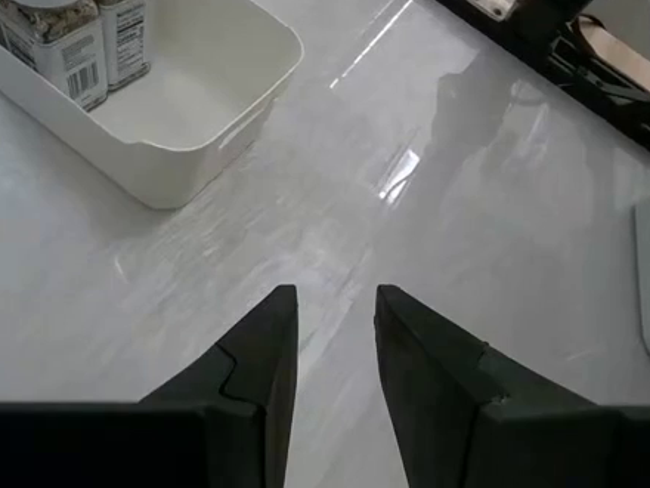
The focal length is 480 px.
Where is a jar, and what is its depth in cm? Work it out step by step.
Pixel: (49, 15)
Opposite edges: (4, 38), (100, 24)
Apparent size = √((100 - 4)² + (38 - 24)²) = 97 px
Physical size ≈ 5.4 cm
Distance = focal length · physical size / apparent size = 480 · 5.4 / 97 = 26.7 cm
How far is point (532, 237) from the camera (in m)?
0.405
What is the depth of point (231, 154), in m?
0.328
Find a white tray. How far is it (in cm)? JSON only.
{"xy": [173, 126], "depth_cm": 34.5}
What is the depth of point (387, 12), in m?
0.493
